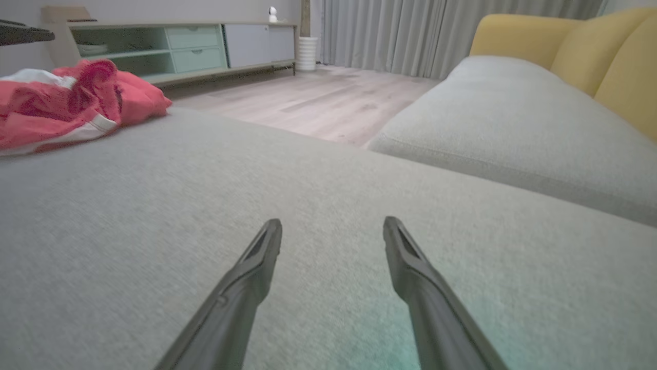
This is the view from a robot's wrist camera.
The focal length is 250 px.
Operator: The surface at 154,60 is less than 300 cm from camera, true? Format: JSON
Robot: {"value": true}
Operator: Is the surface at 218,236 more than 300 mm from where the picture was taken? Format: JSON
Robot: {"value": false}
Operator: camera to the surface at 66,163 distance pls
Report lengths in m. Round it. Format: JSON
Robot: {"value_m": 0.25}
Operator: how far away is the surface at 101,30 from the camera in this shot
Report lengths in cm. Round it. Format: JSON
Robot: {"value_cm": 150}
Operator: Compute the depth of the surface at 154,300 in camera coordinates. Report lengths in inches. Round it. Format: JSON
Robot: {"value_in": 5}
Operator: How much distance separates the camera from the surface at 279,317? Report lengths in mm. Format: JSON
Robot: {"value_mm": 119}
